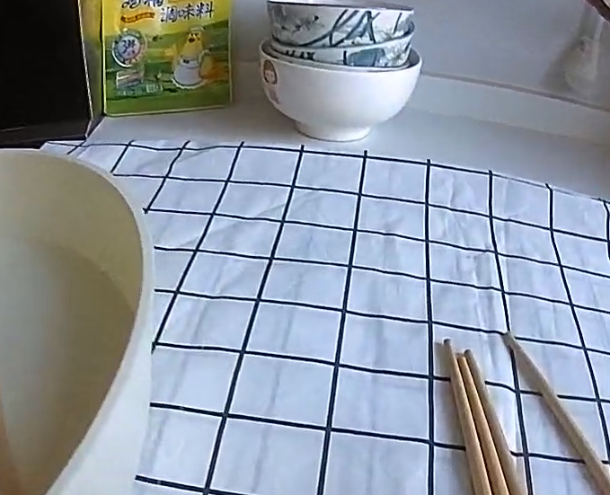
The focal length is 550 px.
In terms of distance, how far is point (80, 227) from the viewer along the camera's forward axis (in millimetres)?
280

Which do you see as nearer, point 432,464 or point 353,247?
point 432,464

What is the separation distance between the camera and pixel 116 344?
0.241 metres

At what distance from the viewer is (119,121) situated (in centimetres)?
51.0

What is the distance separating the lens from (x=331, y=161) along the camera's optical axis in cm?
41.0

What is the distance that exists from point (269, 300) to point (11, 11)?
0.375 meters

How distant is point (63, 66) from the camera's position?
0.458 meters

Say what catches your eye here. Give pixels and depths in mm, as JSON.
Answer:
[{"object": "yellow seasoning pouch", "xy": [165, 25], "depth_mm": 495}, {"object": "white tub", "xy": [116, 402], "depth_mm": 147}, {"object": "single chopstick", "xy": [601, 474], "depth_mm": 214}, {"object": "checked cloth", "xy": [349, 286], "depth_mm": 315}]

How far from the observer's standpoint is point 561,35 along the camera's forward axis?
498mm

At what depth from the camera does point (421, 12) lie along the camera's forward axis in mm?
503

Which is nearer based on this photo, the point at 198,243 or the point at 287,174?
the point at 198,243

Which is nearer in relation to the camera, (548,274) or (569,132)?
(548,274)

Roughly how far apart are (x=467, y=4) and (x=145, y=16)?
11.99 inches

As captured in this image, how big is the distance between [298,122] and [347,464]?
319 mm

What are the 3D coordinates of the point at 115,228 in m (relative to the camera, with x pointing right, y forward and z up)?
(-0.089, 0.251, 0.012)

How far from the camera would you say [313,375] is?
0.261m

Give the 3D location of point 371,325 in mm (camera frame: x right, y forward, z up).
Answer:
(36, 291, -42)

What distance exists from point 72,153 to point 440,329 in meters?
0.322
